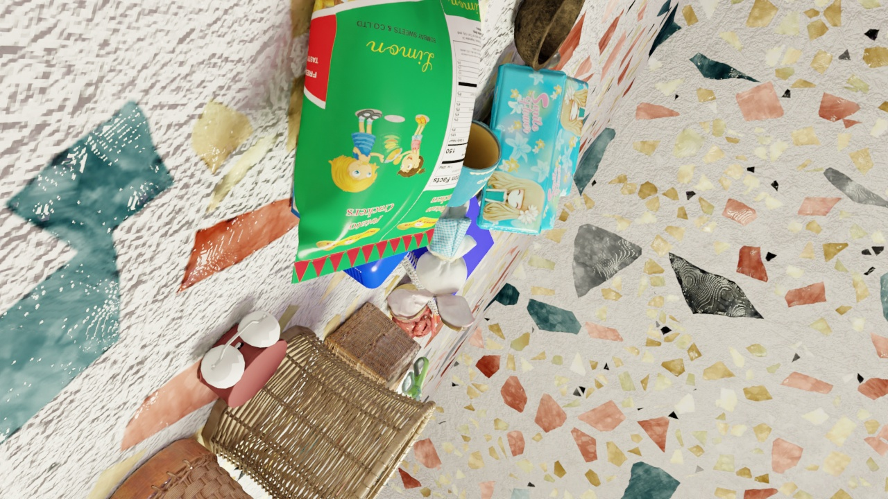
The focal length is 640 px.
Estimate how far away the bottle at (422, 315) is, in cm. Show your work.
Endpoints: (391, 315), (439, 315)
Actual span ~ 8.6 cm
Span in the image = 439 - 391 = 48 px
Distance from the camera = focal length * actual span / span in the image = 640 * 8.6 / 48 = 114.7 cm
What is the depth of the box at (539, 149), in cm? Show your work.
Endpoints: (544, 69), (522, 233)
Actual span ~ 23.5 cm
Span in the image = sqrt((544 - 522)**2 + (233 - 69)**2) = 165 px
Distance from the camera = focal length * actual span / span in the image = 640 * 23.5 / 165 = 91.2 cm
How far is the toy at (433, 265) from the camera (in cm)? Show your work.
Endpoints: (455, 206), (455, 329)
Actual span ~ 18.3 cm
Span in the image = 329 - 206 = 123 px
Distance from the camera = focal length * actual span / span in the image = 640 * 18.3 / 123 = 95.2 cm
